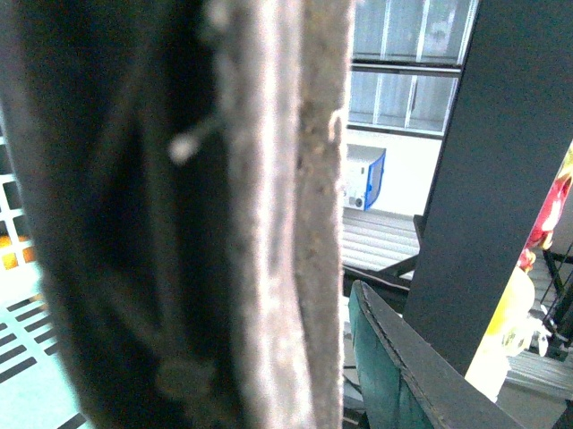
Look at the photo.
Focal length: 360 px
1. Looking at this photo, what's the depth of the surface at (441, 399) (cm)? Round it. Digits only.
6
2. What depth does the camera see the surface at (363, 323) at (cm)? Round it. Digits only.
9
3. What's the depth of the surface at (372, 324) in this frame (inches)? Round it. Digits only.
3
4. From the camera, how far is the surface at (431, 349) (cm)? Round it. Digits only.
7
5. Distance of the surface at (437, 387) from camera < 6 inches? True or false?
True
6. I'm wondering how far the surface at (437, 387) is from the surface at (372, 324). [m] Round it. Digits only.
0.02
